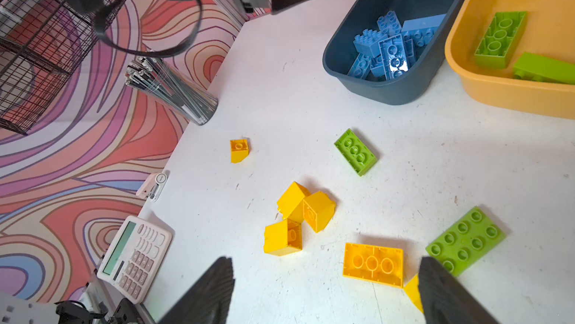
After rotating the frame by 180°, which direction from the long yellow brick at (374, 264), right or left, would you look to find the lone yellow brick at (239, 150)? right
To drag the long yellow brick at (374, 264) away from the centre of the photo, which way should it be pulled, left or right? right
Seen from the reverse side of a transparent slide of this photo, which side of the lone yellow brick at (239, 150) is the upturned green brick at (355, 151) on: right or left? left
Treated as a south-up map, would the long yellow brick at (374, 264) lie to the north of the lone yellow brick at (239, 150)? yes
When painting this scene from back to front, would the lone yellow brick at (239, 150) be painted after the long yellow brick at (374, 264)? no
